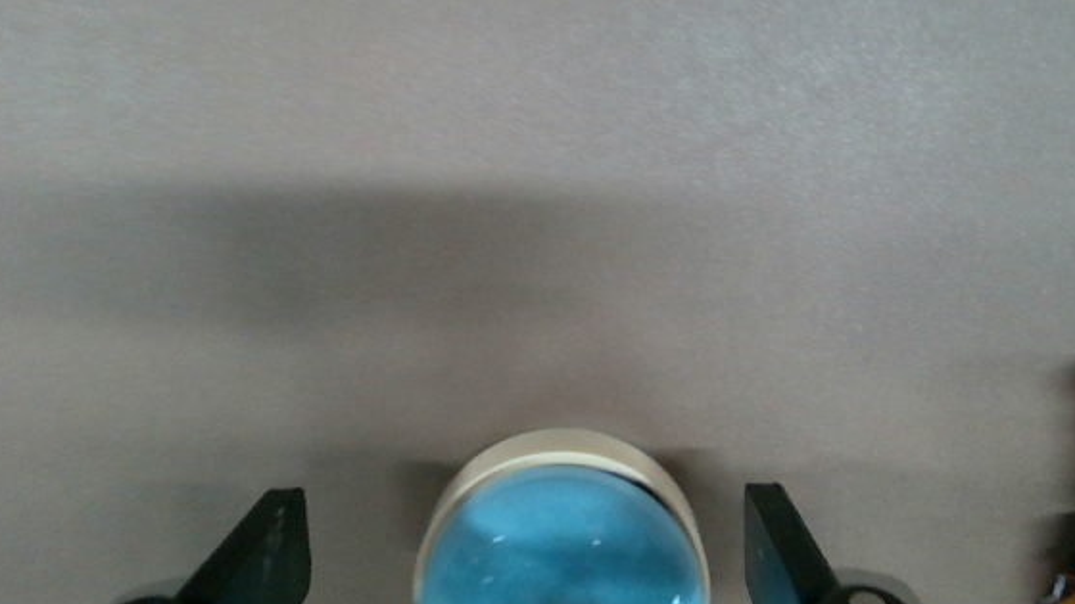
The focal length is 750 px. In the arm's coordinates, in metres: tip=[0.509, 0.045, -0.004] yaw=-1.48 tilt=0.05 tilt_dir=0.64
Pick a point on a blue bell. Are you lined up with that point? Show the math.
Blue bell: at (561, 570)
Spot straight below the gripper: (525, 499)
Offset right in the image ~ 0.009 m
Offset up in the image ~ 0.001 m
Image right, in the arm's axes = (cos(yaw), sin(yaw)) = (cos(-1.48), sin(-1.48)) = (0.091, -0.996)
Image up, in the arm's axes = (-sin(yaw), cos(yaw)) = (0.996, 0.091)
Move = offset right * image right + offset up * image up = 0.009 * (0.091, -0.996) + 0.001 * (0.996, 0.091) = (0.002, -0.009) m
Goal = tip + move = (0.509, 0.045) + (0.002, -0.009) = (0.511, 0.036) m
Length of the move = sqrt(0.002**2 + (-0.009)**2) = 0.009 m
Lined up (within 0.02 m)? 0.009 < 0.02, so yes
